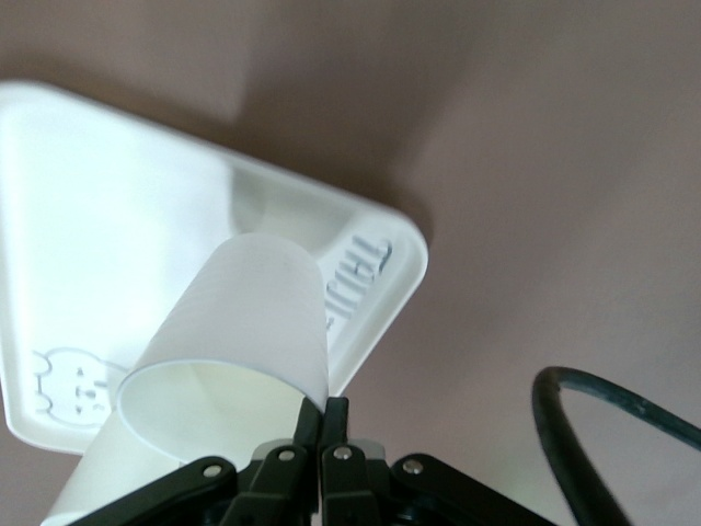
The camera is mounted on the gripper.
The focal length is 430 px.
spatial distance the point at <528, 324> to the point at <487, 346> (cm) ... 3.2
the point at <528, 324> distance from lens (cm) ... 28.3
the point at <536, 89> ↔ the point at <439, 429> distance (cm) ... 28.4
